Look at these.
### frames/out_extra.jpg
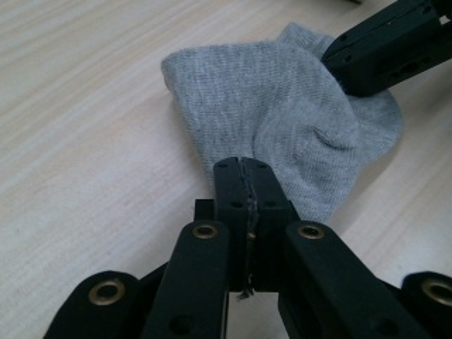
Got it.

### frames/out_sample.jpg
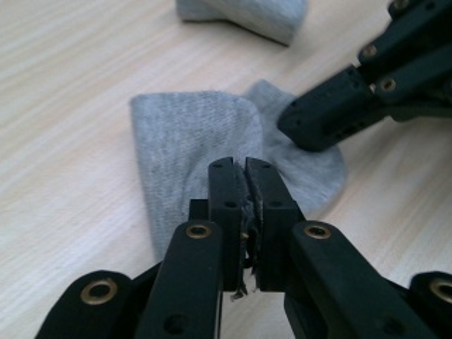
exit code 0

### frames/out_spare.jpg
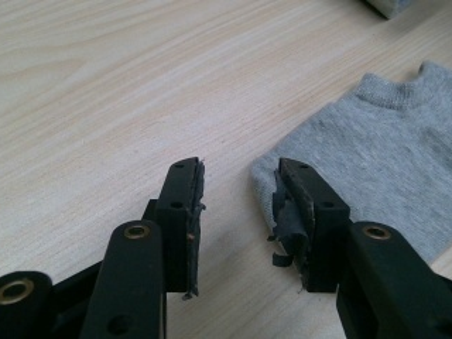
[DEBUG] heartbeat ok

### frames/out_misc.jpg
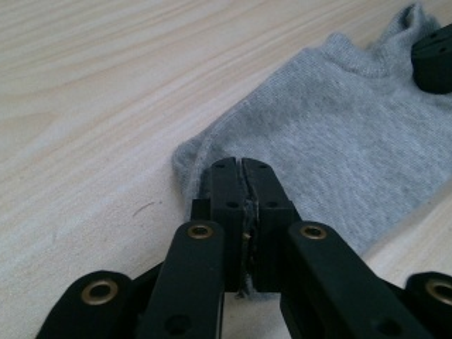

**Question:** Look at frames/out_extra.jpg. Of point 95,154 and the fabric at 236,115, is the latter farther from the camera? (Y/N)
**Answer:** N

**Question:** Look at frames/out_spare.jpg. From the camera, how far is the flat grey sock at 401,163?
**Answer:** about 15.1 centimeters

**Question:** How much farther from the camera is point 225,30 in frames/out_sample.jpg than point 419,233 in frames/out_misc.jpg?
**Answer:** 8.0 centimeters

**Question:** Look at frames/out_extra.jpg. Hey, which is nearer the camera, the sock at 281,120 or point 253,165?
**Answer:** point 253,165

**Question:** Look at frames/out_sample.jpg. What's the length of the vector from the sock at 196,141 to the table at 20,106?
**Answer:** about 10.6 centimeters

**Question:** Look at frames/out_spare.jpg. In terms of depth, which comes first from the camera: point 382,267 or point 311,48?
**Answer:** point 382,267

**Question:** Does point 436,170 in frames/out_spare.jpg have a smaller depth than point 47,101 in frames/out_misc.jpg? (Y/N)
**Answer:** N

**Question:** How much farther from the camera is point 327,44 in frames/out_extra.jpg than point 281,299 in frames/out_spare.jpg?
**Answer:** 2.4 centimeters

